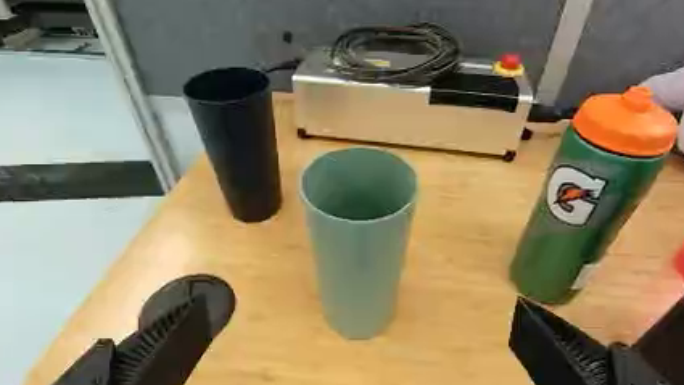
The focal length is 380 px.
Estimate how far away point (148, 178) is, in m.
1.686
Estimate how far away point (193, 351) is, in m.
0.163
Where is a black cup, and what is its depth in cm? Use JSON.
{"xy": [224, 129], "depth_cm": 38.7}
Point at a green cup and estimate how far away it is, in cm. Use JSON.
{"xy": [356, 190], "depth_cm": 33.9}
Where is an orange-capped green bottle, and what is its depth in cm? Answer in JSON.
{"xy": [617, 139], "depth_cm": 27.4}
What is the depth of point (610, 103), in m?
0.291
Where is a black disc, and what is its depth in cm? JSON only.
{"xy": [221, 298], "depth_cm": 40.0}
